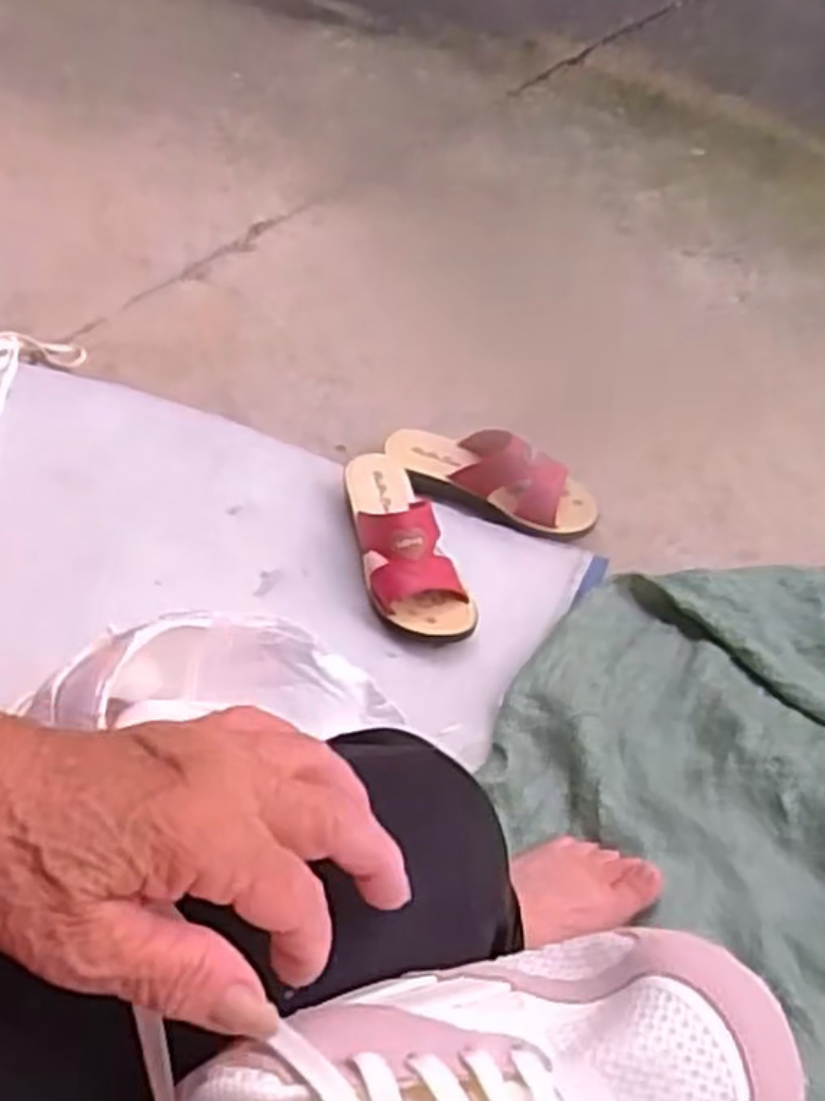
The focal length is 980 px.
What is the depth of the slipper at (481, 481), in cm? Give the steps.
Opposite edges: (393, 432), (597, 522)
Real span across the line of sight ~ 23.2 cm
Apparent span = sqrt((597 - 393)**2 + (522 - 432)**2) = 223 px
Distance from the camera = focal length * real span / apparent span = 980 * 23.2 / 223 = 102.0 cm
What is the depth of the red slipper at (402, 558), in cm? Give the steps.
Opposite edges: (359, 455), (441, 641)
Real span across the line of sight ~ 19.5 cm
Apparent span = sqrt((441 - 359)**2 + (641 - 455)**2) = 203 px
Distance from the camera = focal length * real span / apparent span = 980 * 19.5 / 203 = 94.1 cm
